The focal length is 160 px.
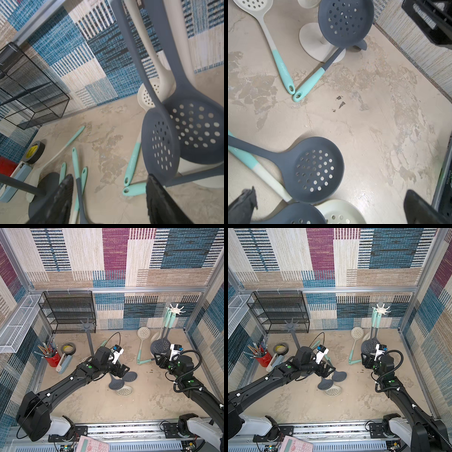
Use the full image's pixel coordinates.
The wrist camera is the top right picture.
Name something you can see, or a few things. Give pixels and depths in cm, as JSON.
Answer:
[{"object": "skimmer", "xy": [314, 168], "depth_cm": 27.8}]

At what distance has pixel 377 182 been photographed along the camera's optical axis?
1.125 feet

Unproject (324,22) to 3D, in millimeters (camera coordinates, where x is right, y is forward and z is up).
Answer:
(-31, 299, 162)

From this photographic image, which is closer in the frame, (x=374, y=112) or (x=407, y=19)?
(x=374, y=112)

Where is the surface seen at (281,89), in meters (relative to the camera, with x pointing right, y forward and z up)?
(-0.127, 0.330, 0.046)

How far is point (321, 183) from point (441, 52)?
57.3cm

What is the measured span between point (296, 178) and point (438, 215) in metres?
0.232

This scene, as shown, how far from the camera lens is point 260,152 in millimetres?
256

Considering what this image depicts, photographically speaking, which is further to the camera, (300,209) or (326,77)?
(326,77)

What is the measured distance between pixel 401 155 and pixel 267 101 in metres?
0.330

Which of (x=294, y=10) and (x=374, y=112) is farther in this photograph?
(x=294, y=10)

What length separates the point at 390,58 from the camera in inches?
21.77

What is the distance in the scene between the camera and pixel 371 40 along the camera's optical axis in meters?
0.549

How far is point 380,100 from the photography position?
447 millimetres

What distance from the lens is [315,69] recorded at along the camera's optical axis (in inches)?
15.56

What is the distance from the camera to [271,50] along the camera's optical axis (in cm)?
35.5

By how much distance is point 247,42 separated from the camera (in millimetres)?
338

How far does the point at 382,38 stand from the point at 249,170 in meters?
0.565
